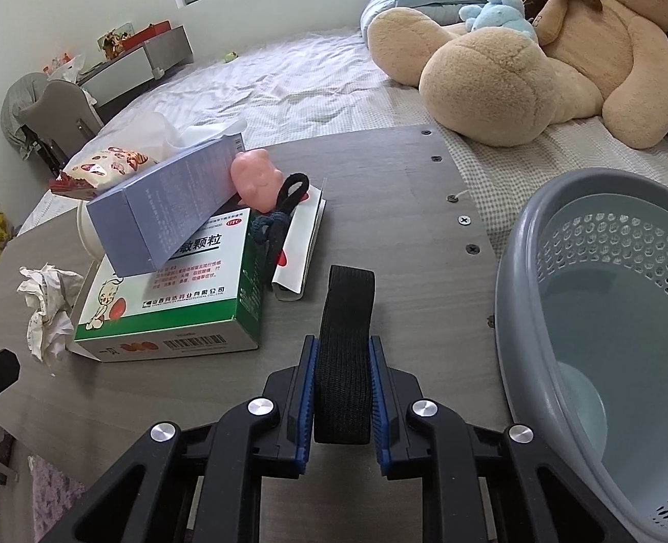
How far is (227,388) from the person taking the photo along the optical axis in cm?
14.6

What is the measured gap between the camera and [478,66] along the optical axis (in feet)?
0.916

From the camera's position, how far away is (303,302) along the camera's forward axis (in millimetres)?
171

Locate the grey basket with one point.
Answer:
(647, 336)

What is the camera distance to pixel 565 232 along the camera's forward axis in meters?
0.189

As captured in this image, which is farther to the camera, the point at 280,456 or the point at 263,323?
the point at 263,323

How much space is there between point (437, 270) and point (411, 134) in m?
0.155

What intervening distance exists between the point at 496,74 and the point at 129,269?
38.7 cm

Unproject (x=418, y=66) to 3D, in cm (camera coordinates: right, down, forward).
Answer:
(16.6, -41.1, 51.8)

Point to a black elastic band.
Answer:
(345,336)

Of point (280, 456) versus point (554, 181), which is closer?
point (280, 456)

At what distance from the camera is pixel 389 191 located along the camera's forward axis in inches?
8.44

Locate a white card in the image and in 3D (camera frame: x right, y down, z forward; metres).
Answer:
[304,244], at (-0.017, -0.015, 0.174)

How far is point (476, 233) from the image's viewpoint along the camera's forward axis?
179 millimetres

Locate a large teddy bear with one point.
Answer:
[570,44]

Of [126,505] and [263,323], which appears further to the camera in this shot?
[263,323]

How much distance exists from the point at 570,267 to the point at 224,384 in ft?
0.928

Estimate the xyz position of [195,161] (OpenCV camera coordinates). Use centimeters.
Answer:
(-8.4, -6.6, 16.9)

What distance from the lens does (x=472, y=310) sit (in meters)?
0.149

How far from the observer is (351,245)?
0.190 meters

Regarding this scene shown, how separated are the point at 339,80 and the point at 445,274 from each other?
2.289 ft

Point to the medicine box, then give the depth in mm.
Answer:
(175, 300), 146 mm

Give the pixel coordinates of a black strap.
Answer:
(283, 218)
